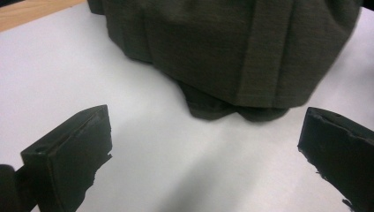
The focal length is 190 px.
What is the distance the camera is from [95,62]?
8.88 inches

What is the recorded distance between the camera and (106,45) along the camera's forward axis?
24.3cm

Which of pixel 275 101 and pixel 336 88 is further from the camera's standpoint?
pixel 336 88

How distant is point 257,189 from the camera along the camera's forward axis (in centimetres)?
16.2

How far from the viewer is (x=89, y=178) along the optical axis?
0.235 feet

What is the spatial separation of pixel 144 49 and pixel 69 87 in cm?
9.0

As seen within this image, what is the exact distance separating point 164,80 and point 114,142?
0.286 feet

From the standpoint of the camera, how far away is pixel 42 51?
22.8 cm

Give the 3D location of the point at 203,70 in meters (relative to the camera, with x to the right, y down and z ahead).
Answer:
(0.015, -0.031, 0.172)

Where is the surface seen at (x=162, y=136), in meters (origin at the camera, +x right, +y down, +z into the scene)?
(-0.023, 0.029, 0.181)

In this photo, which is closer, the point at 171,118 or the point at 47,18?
the point at 171,118

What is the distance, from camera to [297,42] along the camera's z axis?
0.528ft

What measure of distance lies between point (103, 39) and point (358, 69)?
351 millimetres

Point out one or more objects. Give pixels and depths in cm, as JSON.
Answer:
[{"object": "cloth", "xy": [229, 48], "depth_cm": 15.7}]

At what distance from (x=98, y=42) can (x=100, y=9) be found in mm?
60

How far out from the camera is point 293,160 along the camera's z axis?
18.0cm

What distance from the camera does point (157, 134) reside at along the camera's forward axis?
0.182 m
